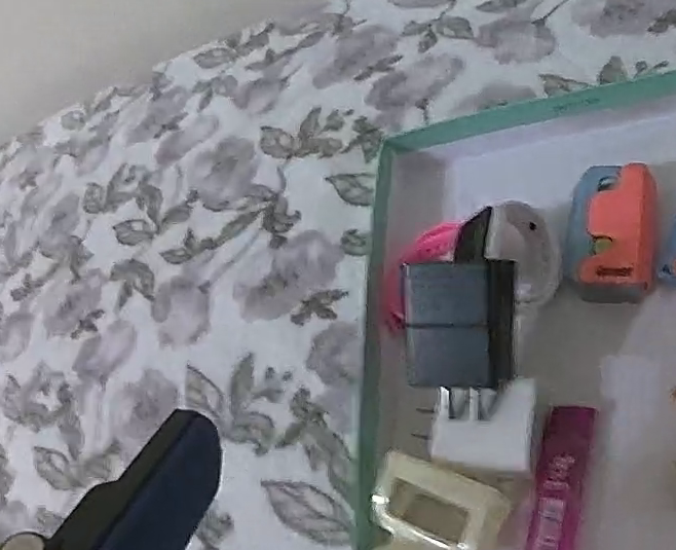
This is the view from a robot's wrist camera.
- Tell me which of the spot at pixel (531, 404) and the spot at pixel (339, 352) sits nearer to the lens.
= spot at pixel (531, 404)
- Are the camera and the spot at pixel (156, 71) separated by more than 1000mm?
= no
- Which of these two is further from the camera: the spot at pixel (260, 47), the spot at pixel (644, 124)?
= spot at pixel (260, 47)
- Estimate depth: the spot at pixel (352, 227). Answer in millimeters. Number only.
= 384
- What's the distance to the spot at pixel (595, 392) from the camera position? Answer in millimeters. Number only.
= 260
